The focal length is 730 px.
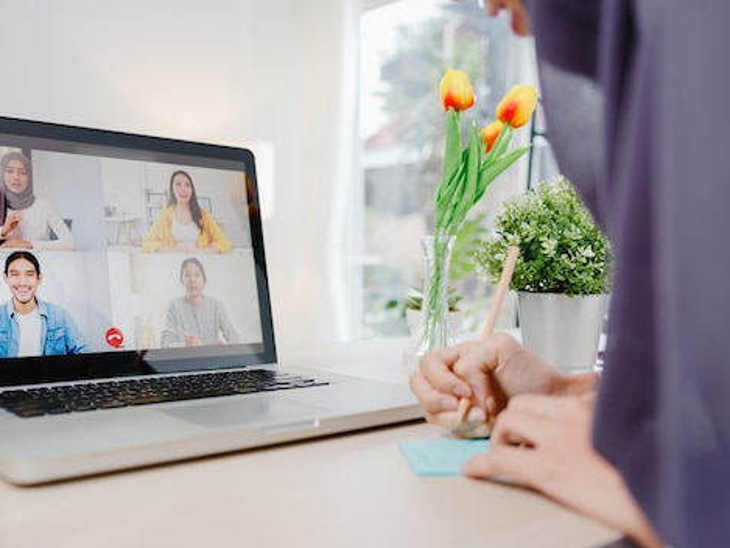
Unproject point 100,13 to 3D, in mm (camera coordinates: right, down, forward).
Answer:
(-1151, -1134, 3131)

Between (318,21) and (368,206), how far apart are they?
39.8 inches

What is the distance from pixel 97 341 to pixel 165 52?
281cm

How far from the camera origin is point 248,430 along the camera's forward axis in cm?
59

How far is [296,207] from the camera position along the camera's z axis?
3883 mm

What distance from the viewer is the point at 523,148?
1059 mm

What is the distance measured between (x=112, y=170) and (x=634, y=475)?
2.38 ft

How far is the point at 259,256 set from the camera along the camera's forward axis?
1.01 m

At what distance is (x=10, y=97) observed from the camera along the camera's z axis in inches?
112

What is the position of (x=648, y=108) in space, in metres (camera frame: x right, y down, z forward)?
(0.14, -0.08, 0.36)

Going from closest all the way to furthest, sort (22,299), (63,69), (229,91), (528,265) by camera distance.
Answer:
(22,299)
(528,265)
(63,69)
(229,91)

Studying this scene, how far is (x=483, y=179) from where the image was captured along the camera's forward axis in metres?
1.05

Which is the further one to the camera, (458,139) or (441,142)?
(441,142)

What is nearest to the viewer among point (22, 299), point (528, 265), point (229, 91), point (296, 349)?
point (22, 299)

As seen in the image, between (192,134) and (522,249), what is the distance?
2699mm

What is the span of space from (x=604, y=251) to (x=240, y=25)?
119 inches

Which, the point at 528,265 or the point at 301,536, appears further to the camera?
the point at 528,265

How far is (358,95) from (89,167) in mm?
2909

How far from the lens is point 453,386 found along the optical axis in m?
0.67

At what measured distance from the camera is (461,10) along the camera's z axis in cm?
374

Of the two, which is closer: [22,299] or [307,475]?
[307,475]

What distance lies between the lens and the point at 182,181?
0.96 metres

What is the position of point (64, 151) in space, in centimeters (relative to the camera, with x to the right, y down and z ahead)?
(-36, -15, 87)
